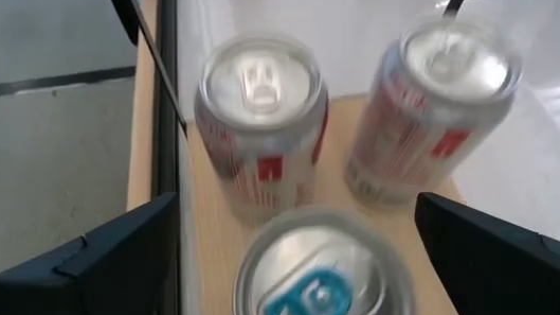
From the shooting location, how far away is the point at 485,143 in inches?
12.70

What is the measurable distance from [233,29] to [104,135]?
99.2 centimetres

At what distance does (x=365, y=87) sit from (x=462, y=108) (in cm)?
21.7

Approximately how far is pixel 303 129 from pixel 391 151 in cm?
6.7

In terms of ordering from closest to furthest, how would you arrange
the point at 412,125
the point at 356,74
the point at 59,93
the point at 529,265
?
the point at 529,265 → the point at 412,125 → the point at 356,74 → the point at 59,93

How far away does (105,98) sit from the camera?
50.14 inches

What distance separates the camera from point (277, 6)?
0.410m

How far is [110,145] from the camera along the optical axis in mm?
1180

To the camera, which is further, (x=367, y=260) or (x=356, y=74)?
(x=356, y=74)

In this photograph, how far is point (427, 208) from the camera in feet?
0.337

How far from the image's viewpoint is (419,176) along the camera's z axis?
0.191m

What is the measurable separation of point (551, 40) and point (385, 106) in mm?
346

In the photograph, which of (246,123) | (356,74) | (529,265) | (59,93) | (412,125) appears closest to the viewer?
(529,265)

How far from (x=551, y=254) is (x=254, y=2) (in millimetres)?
412

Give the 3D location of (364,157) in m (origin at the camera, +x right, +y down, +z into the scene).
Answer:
(0.051, 0.000, 0.211)

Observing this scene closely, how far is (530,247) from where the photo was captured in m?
0.071

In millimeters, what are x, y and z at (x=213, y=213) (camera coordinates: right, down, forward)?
(-47, 40, 242)

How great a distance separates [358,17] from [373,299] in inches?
14.59

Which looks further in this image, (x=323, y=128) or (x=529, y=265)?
(x=323, y=128)

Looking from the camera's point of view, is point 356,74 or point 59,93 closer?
point 356,74

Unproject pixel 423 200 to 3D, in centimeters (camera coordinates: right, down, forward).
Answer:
(4.3, 1.3, 10.4)

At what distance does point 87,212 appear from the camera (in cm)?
106.7

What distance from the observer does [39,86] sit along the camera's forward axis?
130.4 cm
